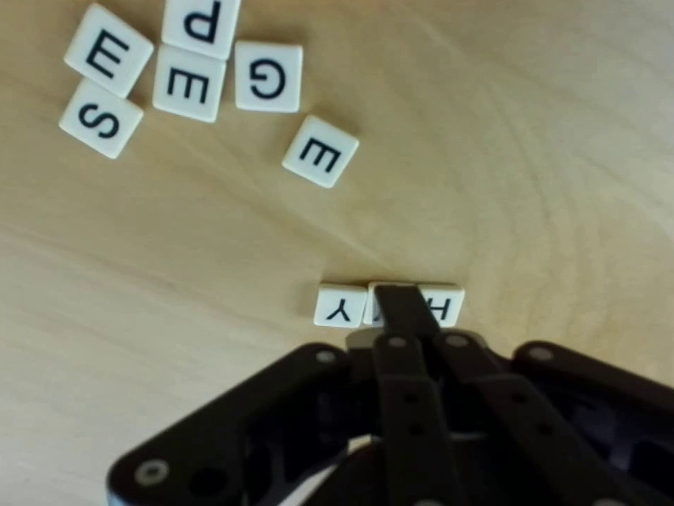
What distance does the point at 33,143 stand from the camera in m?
0.156

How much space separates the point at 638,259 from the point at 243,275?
14.9cm

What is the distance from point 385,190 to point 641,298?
0.119 meters

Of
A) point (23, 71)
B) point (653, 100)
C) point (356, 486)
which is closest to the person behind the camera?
point (356, 486)

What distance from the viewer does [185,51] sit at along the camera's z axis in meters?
0.141

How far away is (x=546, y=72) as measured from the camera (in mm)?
158

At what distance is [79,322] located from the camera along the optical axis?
0.651ft

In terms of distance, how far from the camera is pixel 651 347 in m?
0.231

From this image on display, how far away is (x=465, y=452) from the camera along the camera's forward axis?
0.305 feet

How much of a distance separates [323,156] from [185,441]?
0.328 feet

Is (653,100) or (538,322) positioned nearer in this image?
(653,100)

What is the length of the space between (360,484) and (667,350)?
0.203m

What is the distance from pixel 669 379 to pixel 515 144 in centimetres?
15.2

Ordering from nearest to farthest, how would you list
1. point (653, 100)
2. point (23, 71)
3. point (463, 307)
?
point (23, 71)
point (653, 100)
point (463, 307)

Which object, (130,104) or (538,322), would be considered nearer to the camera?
(130,104)

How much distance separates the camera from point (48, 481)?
0.846ft

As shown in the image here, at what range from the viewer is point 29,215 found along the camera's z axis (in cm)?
17.0

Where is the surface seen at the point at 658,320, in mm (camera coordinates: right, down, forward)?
(133, 28, 222)

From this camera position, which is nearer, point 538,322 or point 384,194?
point 384,194

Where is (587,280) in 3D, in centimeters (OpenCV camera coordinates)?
(9.7, 1.1, 20.6)

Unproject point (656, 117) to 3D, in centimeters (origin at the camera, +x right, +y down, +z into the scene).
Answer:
(10.0, -4.3, 16.9)

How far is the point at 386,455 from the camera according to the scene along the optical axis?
3.21 inches
